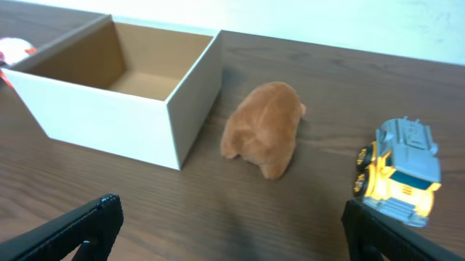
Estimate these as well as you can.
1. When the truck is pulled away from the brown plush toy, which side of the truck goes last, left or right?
left
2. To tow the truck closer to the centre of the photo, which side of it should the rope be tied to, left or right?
left
